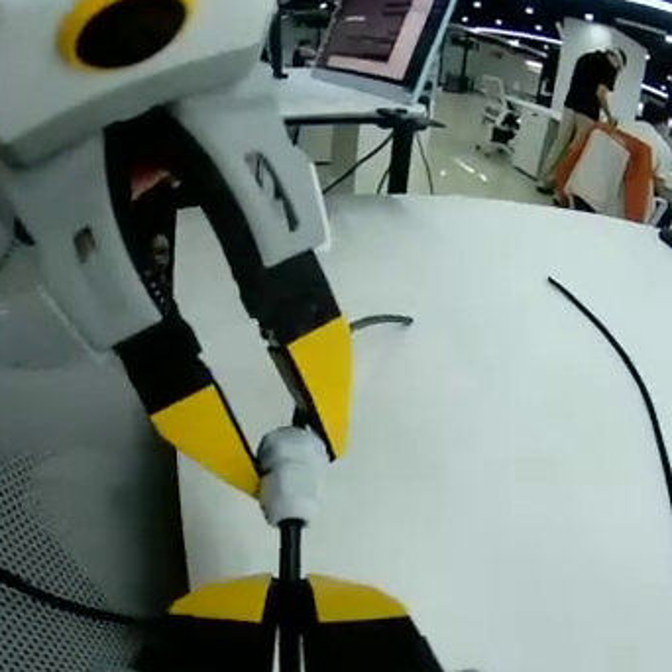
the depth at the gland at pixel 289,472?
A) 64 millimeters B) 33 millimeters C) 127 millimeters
C) 127 millimeters
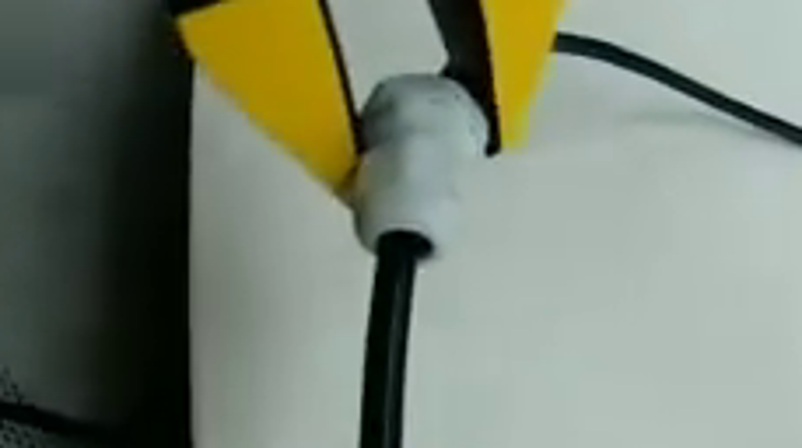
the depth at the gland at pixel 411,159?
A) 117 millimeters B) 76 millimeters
A) 117 millimeters
